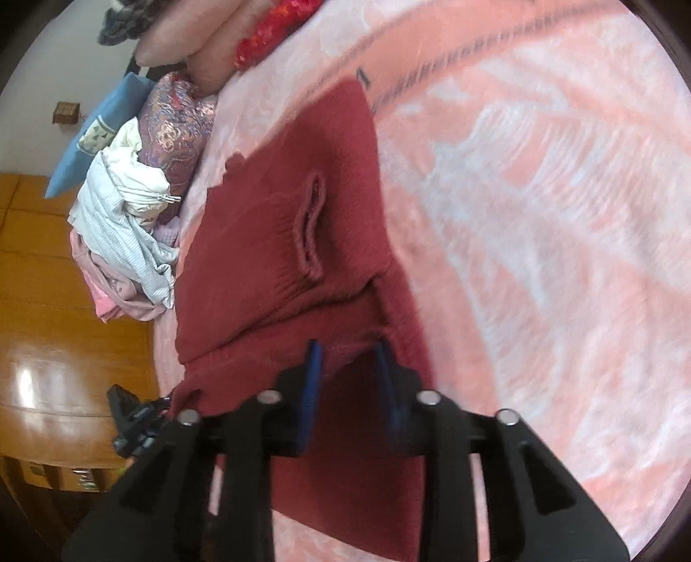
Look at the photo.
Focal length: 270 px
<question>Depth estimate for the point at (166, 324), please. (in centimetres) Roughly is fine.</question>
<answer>63 cm</answer>
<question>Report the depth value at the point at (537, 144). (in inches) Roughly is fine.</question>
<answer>4 in</answer>
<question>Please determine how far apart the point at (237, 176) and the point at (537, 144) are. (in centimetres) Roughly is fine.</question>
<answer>33 cm</answer>
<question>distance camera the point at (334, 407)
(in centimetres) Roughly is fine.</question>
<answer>16 cm</answer>
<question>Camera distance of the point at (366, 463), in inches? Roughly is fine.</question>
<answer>6 in</answer>
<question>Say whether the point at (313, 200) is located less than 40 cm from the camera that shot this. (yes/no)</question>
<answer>yes</answer>
